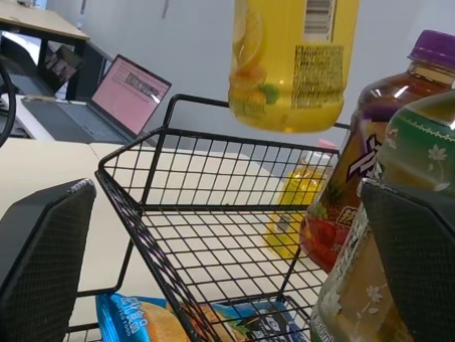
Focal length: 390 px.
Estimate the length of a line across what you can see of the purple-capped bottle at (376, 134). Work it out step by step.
Physical size ≈ 14.8 cm
Edge pixels: (302, 246), (445, 34)
Size in the image = √((445 - 302)² + (246 - 34)²) = 256 px
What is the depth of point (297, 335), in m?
0.309
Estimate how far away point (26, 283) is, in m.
0.063
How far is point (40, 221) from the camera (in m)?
0.072
